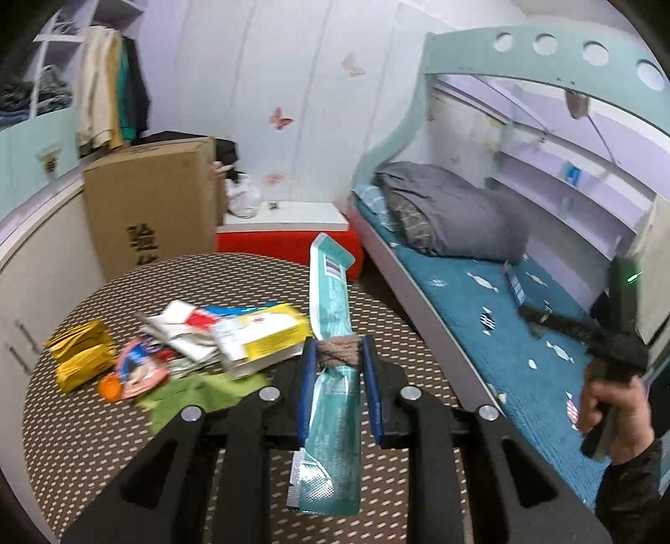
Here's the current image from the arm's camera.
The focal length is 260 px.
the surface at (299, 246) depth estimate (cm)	130.1
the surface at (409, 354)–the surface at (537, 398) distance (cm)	65.8
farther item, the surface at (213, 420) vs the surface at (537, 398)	surface at (537, 398)
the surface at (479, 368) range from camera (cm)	67.4
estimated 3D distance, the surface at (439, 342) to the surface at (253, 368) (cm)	77.3
